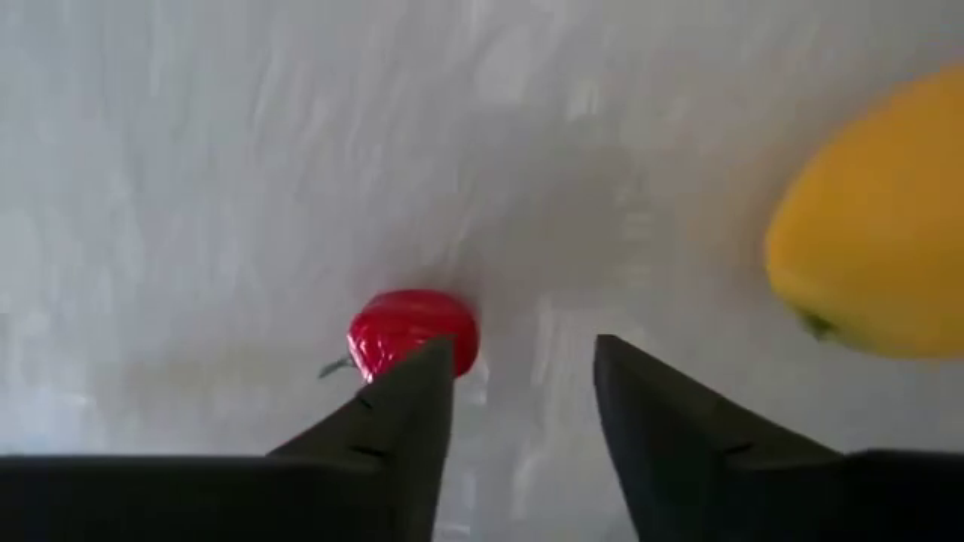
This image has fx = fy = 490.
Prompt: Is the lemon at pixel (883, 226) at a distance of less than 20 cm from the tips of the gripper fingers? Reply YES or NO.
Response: YES

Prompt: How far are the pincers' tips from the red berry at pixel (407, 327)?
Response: Looks like 0.042 m.

